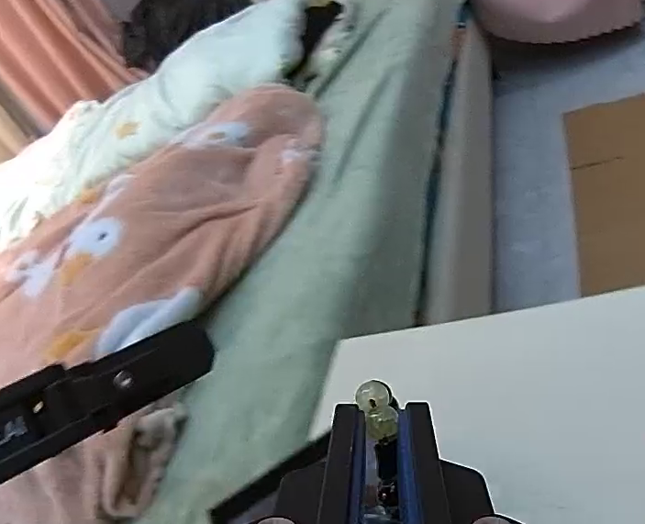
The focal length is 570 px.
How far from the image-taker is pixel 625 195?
960 millimetres

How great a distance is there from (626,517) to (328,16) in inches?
37.11

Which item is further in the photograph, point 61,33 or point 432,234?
point 61,33

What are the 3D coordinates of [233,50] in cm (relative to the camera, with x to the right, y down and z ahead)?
(-15.2, -35.1, 89.0)

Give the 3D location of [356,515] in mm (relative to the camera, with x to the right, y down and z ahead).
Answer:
(5, 41, 86)

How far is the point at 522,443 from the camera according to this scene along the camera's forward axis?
0.262 m

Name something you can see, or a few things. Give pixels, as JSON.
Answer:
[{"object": "beaded strand", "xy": [375, 409]}]

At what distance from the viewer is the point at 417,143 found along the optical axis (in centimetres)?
71.0

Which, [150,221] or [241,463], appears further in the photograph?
[150,221]

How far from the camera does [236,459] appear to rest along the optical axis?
0.366m

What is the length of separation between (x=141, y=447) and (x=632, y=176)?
0.997 m

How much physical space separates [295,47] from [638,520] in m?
0.824

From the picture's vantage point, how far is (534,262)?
97.6 cm

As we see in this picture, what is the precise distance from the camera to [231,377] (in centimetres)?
43.4

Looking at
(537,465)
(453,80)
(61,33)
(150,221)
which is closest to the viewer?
(537,465)

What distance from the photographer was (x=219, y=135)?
67.8cm

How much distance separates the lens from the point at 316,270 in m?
0.487

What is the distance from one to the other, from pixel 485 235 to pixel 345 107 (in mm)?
317
